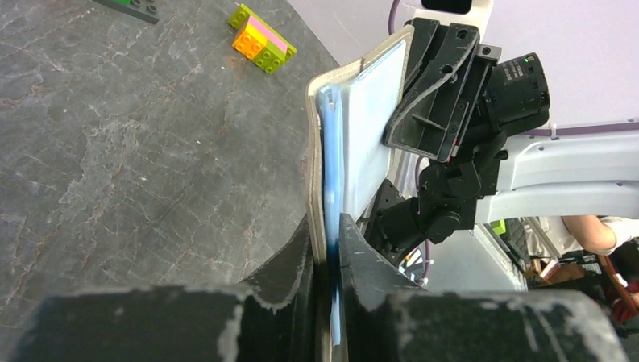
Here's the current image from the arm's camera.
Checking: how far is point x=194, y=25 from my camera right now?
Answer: 42.0 cm
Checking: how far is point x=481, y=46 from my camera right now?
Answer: 26.0 cm
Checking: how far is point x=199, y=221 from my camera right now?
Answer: 31.5 cm
